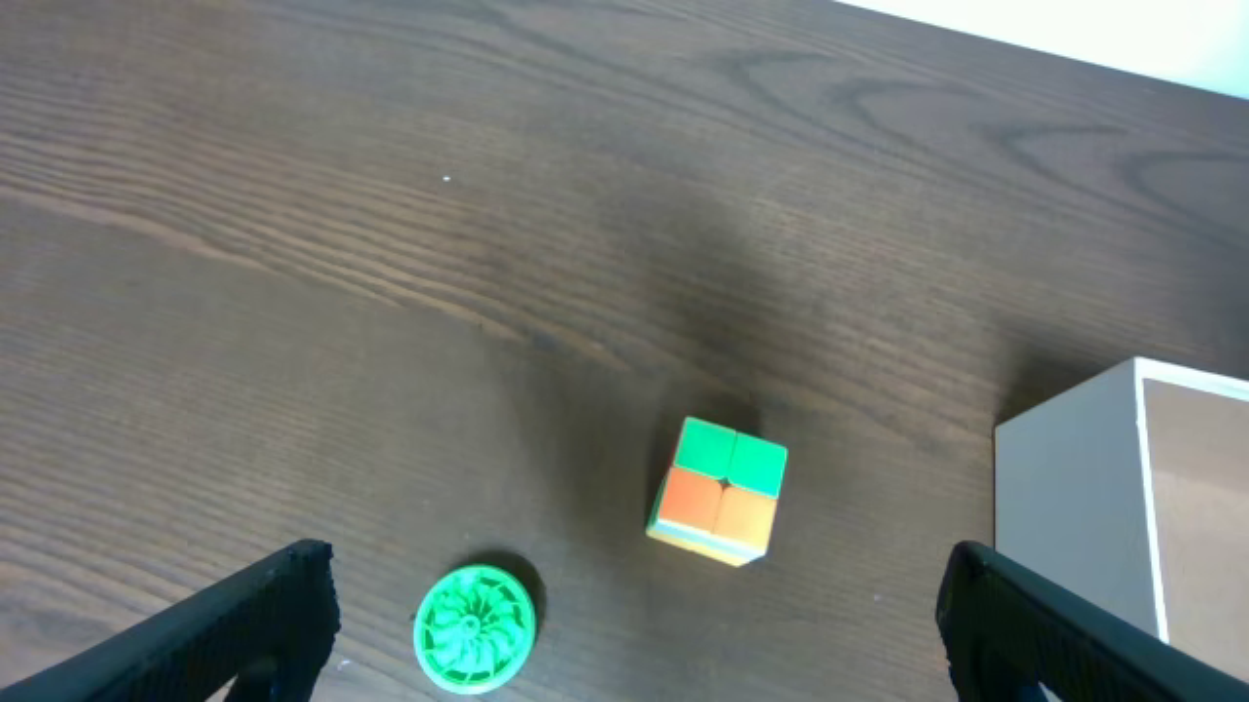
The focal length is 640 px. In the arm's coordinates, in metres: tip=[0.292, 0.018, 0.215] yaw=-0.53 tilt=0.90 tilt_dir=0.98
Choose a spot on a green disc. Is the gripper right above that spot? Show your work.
Green disc: pixel (475, 626)
Going straight down, the gripper lands at: (587, 627)
Offset right in the picture ≈ -0.049 m
Offset up in the picture ≈ -0.001 m
Picture right, in the arm's axes = (cos(yaw), sin(yaw)) = (cos(-0.53), sin(-0.53)) = (0.863, -0.506)
Picture up, in the arm's axes = (-sin(yaw), cos(yaw)) = (0.506, 0.863)
Move = offset right × picture right + offset up × picture up = -0.049 × (0.863, -0.506) + (-0.001) × (0.506, 0.863) = (-0.043, 0.024) m
New position = tip + move = (0.292, 0.018) + (-0.043, 0.024) = (0.249, 0.042) m
Distance to move = √((-0.043)² + 0.024²) = 0.049 m
Lined up (within 0.02 m)? 0.049 ≥ 0.02, so no
